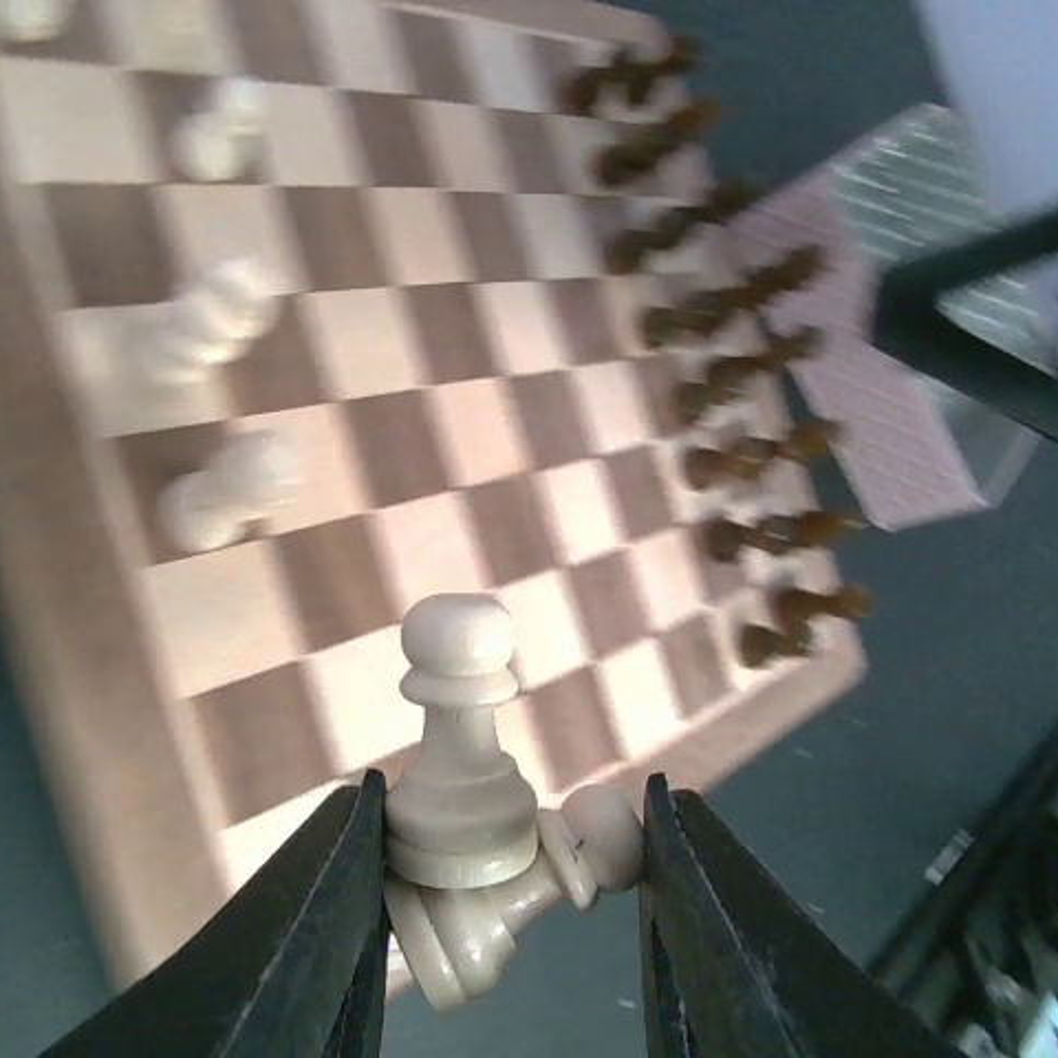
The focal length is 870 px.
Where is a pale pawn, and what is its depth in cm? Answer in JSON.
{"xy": [208, 508], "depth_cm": 18.8}
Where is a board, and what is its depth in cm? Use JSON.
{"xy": [461, 384], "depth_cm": 25.6}
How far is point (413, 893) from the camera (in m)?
0.066
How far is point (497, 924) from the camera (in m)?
0.083
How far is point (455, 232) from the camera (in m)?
0.266
